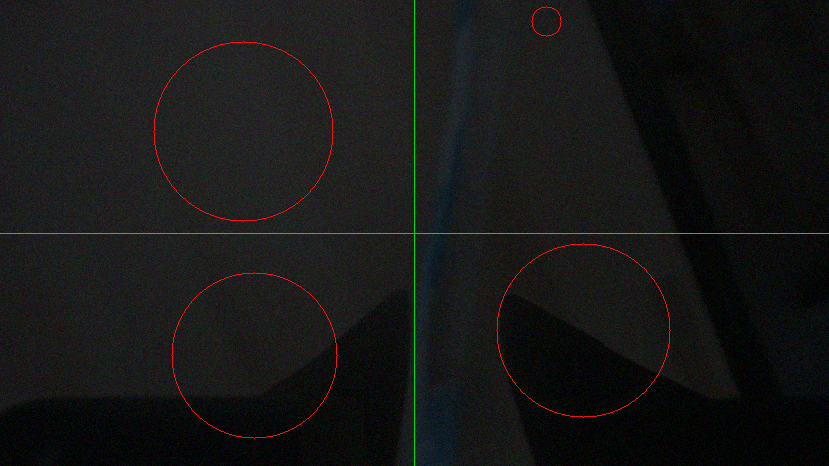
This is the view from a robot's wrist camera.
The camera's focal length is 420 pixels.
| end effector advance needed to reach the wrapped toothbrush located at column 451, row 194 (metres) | 0.10 |
